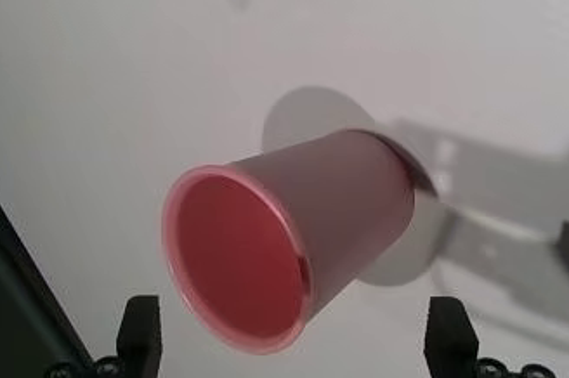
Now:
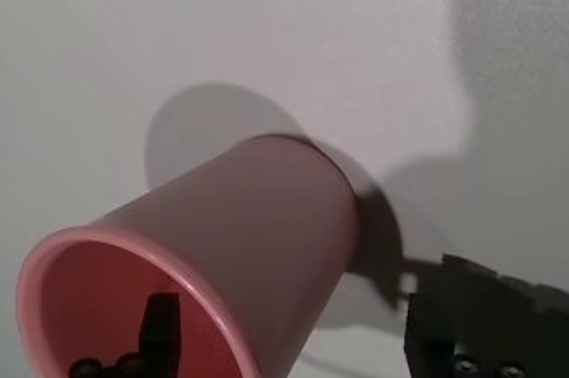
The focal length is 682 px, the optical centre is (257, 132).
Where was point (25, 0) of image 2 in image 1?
[191, 11]
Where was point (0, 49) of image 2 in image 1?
[169, 44]
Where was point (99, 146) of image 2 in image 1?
[231, 125]
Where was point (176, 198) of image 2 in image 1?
[276, 158]
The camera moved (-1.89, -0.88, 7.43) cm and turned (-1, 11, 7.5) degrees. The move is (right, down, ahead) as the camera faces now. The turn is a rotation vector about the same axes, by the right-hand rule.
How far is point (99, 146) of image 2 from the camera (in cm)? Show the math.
Match in image 1: (231, 125)
Lens distortion: small
Without the rotation = (231, 125) rotated by (1, -11, -7.5) degrees = (96, 125)
Disparity in y = 125 - 146 = -21 px
Pixels from centre = 125 - 132 = -7 px
Depth = (focal length · move down - pixels from centre · move ahead) / disparity = (682 · (-0.88) - (-7) · 7.43) / (-21) = (-600.16 - (-52.01)) / (-21) = -548.15 / (-21) = 26.1 cm
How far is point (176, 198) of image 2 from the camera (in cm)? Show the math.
Match in image 1: (276, 158)
Lens distortion: small
Without the rotation = (276, 158) rotated by (1, -11, -7.5) degrees = (147, 152)
Disparity in y = 152 - 198 = -46 px
Pixels from centre = 152 - 132 = 20 px
Depth = (focal length · move down - pixels from centre · move ahead) / disparity = (682 · (-0.88) - 20 · 7.43) / (-46) = (-600.16 - 148.6) / (-46) = -748.76 / (-46) = 16.3 cm
